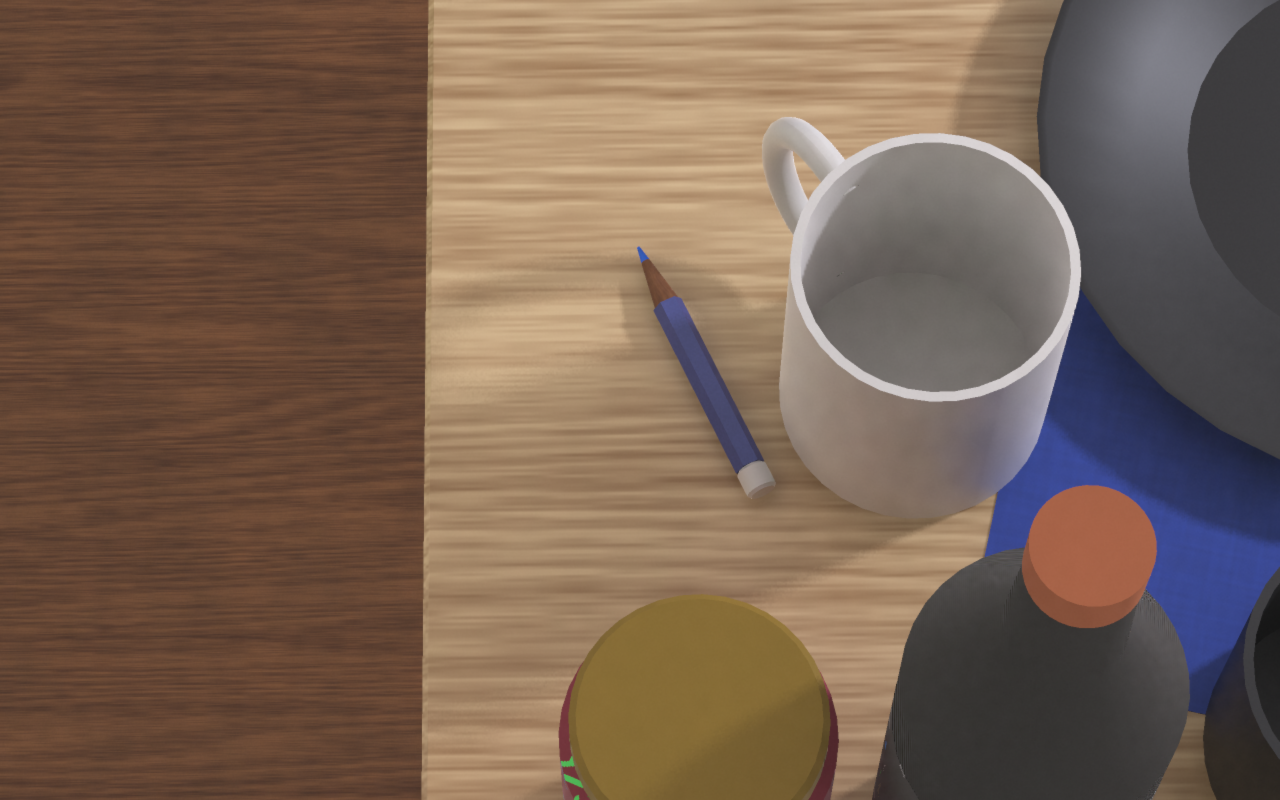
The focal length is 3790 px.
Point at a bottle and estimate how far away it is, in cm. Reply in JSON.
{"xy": [1042, 669], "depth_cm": 93.3}
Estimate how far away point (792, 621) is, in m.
1.195
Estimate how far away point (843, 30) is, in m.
1.268
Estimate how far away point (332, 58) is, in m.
2.307
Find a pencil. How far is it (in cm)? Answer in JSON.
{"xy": [708, 384], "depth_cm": 121.3}
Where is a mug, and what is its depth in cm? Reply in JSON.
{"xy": [921, 312], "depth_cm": 122.7}
